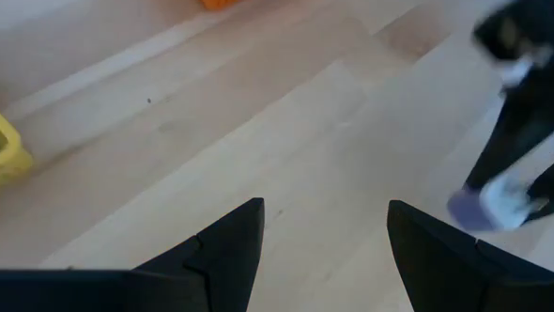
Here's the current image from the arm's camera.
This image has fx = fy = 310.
### How far does the hand need to go straight ahead to be even with the yellow tray at (13, 160)?
~2.1 inches

### What is the lateral distance, with direction, from the gripper tips to the yellow tray at (13, 160)?
left by 6.4 inches

